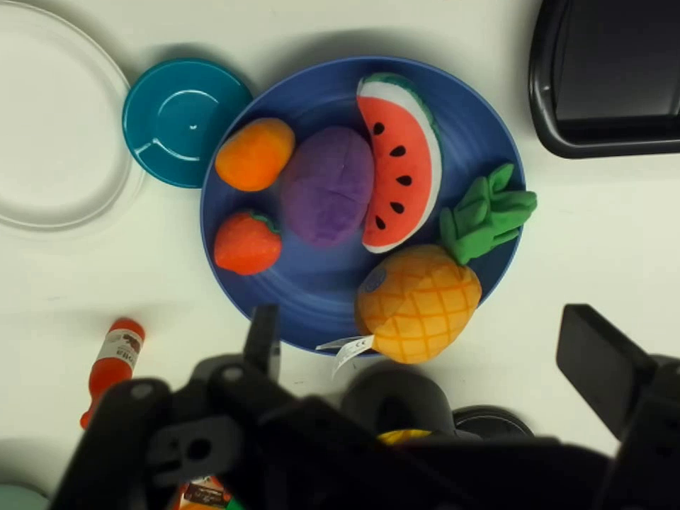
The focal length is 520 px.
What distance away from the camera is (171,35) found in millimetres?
368

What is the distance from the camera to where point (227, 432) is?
113mm

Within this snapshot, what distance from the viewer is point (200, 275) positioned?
453 millimetres

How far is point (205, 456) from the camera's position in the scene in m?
0.114

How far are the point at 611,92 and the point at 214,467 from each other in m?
0.407

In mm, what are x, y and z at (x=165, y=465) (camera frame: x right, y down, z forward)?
(-37, 45, 109)

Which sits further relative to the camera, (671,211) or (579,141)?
(671,211)

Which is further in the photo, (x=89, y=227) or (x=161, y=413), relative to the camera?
(x=89, y=227)

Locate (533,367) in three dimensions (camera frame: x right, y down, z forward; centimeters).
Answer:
(19.1, 11.2, 52.5)

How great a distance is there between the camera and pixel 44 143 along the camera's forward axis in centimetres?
39.1

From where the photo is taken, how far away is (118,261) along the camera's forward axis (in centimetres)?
44.2

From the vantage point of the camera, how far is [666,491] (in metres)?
0.076

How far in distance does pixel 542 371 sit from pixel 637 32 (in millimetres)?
312

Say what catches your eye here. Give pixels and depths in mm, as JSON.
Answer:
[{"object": "small teal disc", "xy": [179, 124], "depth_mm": 385}, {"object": "purple plushie", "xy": [326, 187], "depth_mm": 354}, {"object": "blue plate", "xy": [314, 294], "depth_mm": 466}]

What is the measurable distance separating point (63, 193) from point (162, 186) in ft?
0.263

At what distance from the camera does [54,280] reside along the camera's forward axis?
446 millimetres

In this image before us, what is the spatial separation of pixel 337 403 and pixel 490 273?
0.208 meters

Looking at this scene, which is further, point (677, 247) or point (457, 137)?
point (677, 247)
